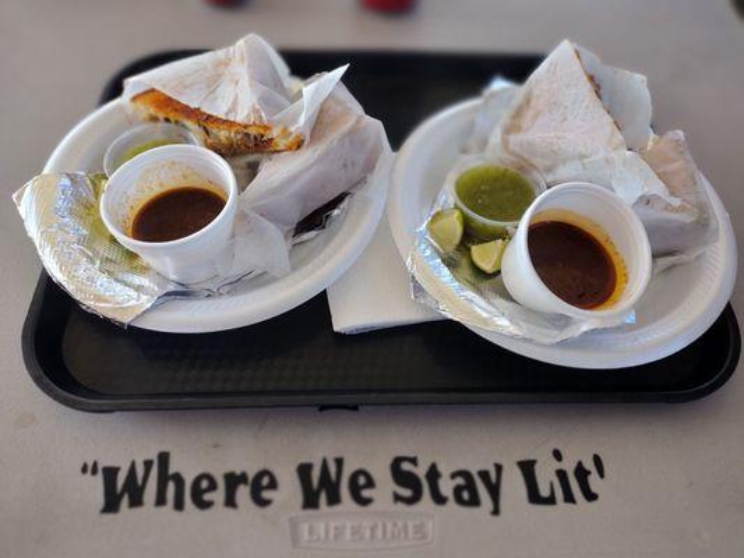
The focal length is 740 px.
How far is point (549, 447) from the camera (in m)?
0.445
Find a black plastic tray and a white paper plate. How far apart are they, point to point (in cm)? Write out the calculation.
Black plastic tray: pixel (307, 329), depth ≈ 46.3 cm
White paper plate: pixel (606, 348), depth ≈ 44.1 cm
Difference across the image ≈ 18.0 cm
Depth difference = 46.3 - 44.1 = 2.2 cm
Total distance = √(difference across the image² + depth difference²) = √(18.0² + 2.2²) = 18.1 cm
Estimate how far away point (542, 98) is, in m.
0.486
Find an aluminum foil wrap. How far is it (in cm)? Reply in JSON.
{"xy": [105, 257], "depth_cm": 44.9}
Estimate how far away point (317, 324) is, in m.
0.465
